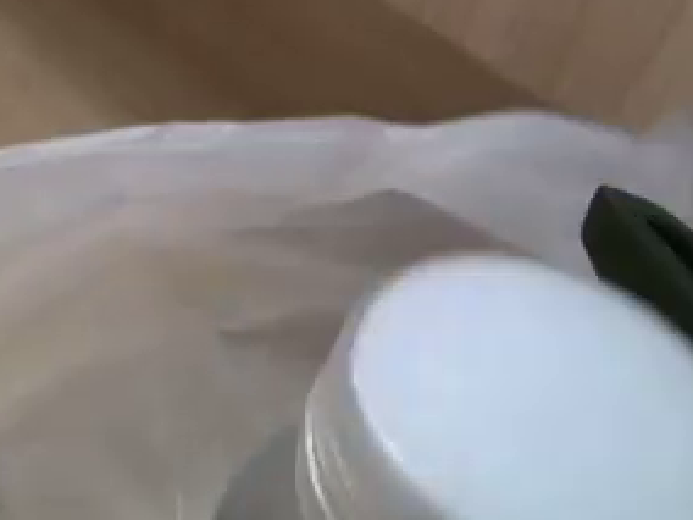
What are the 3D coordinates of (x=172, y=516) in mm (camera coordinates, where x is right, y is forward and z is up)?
(-57, 251, -83)

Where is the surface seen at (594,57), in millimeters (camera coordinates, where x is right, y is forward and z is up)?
(116, 407, 98)

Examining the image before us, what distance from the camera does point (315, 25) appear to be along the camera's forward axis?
1.505 ft

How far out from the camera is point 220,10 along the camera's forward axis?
0.457 meters

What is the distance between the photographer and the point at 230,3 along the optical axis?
1.522 ft

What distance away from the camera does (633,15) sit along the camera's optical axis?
388mm

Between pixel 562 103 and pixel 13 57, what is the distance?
0.935 feet

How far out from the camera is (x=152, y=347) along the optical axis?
0.957 feet

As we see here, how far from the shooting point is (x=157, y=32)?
43.1 cm

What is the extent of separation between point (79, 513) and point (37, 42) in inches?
10.59

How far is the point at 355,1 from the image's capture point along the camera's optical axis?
479mm

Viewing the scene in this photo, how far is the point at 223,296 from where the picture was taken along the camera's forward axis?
313 millimetres

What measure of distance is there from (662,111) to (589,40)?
0.048m

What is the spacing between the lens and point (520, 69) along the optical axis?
43.5 centimetres

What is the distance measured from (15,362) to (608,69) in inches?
11.98

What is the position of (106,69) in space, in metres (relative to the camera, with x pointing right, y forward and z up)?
(-0.126, 0.402, 0.101)
